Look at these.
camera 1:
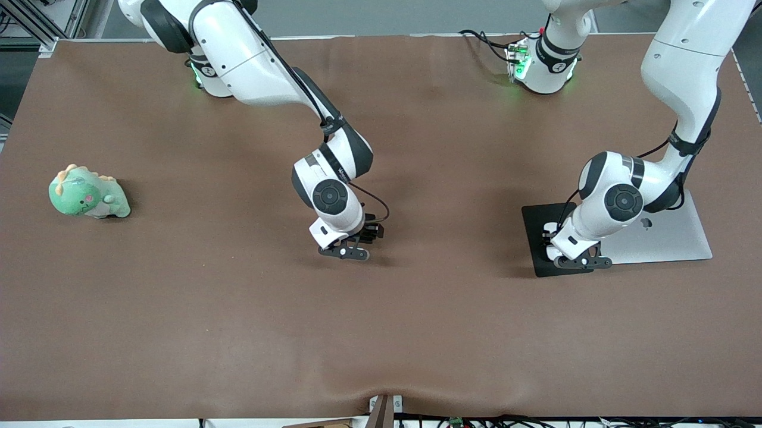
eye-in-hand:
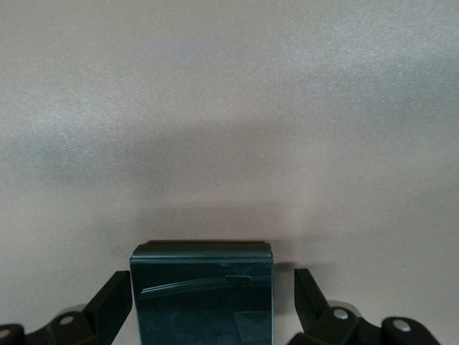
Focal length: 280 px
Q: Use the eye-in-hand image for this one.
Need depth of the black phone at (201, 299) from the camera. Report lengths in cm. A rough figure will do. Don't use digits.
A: thirteen centimetres
